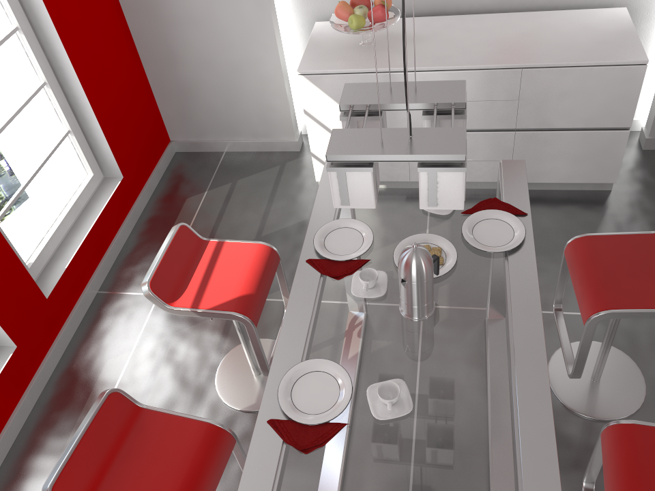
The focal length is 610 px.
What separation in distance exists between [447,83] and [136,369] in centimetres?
234

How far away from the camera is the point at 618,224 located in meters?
3.42

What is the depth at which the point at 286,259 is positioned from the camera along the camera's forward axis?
3553 millimetres

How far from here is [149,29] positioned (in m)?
3.84

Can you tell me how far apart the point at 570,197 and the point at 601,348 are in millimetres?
1304

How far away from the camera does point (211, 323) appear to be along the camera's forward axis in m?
3.28

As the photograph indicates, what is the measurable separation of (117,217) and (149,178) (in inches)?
19.0

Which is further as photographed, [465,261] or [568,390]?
[568,390]

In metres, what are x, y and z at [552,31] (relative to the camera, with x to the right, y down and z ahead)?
(1.23, -1.17, 3.30)

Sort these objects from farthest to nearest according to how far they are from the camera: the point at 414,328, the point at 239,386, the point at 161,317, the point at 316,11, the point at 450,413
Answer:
the point at 316,11, the point at 161,317, the point at 239,386, the point at 414,328, the point at 450,413

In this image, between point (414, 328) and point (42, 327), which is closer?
point (414, 328)

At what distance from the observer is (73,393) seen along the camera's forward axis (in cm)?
307

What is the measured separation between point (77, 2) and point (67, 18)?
148 millimetres

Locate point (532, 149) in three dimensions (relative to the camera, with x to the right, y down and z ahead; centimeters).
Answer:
(118, -55, 345)

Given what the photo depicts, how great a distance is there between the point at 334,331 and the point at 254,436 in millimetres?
403

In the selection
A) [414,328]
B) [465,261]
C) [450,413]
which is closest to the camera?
[450,413]

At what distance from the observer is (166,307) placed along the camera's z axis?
2389 millimetres

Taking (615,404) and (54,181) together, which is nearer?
(615,404)

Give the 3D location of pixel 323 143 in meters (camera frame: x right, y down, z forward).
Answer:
(-0.02, -0.62, 3.66)

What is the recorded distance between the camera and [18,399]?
296 centimetres

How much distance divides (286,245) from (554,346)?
1.60 m

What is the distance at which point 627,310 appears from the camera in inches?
83.2

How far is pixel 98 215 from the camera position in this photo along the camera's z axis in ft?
11.8
